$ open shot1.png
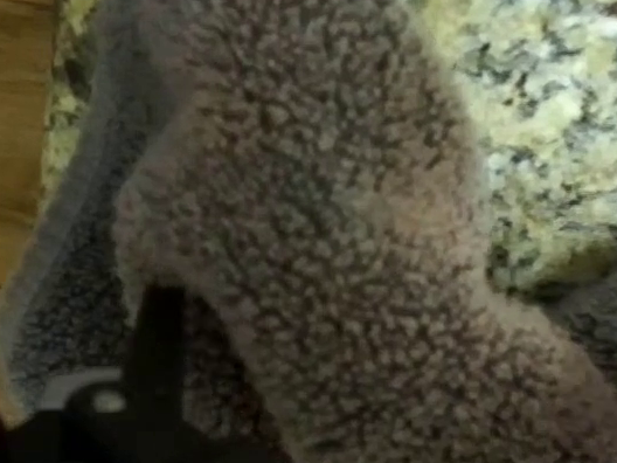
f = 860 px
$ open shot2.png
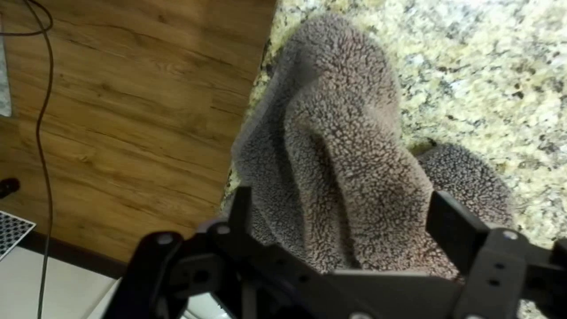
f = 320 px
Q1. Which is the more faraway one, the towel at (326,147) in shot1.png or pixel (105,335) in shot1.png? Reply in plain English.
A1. Comparing pixel (105,335) in shot1.png and the towel at (326,147) in shot1.png, the more distant object is pixel (105,335) in shot1.png.

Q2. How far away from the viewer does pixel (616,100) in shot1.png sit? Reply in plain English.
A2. Measured from the camera, pixel (616,100) in shot1.png is 19.9 cm away.

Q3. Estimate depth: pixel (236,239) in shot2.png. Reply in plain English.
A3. From where the picture was taken, pixel (236,239) in shot2.png is about 10.7 cm away.

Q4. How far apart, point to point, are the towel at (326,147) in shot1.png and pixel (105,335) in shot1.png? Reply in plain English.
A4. As the crow flies, the towel at (326,147) in shot1.png to pixel (105,335) in shot1.png is 8.0 cm.

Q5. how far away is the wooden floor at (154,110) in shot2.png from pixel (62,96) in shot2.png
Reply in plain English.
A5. The Euclidean distance from pixel (62,96) in shot2.png to the wooden floor at (154,110) in shot2.png measures 38.6 cm.

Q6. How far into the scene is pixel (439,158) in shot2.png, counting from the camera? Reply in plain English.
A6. Measured from the camera, pixel (439,158) in shot2.png is 23.2 cm away.

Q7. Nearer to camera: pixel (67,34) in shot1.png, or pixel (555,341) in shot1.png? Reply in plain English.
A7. Of pixel (67,34) in shot1.png and pixel (555,341) in shot1.png, the camera is closer to pixel (555,341) in shot1.png.

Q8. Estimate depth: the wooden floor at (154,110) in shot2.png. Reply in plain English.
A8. Seen from the camera, the wooden floor at (154,110) in shot2.png lies at a depth of 124.5 cm.

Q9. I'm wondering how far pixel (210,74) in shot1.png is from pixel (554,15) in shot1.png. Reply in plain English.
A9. Measured in 3D, the distance from pixel (554,15) in shot1.png to pixel (210,74) in shot1.png is 8.8 cm.

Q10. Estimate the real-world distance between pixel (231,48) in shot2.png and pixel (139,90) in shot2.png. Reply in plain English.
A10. The distance separating pixel (231,48) in shot2.png and pixel (139,90) in shot2.png is roughly 39.9 cm.

